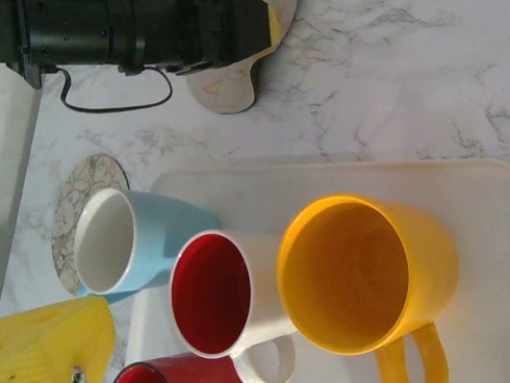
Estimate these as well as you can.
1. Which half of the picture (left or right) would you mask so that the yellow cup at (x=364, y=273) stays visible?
left
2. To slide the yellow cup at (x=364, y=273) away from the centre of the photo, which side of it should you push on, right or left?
left
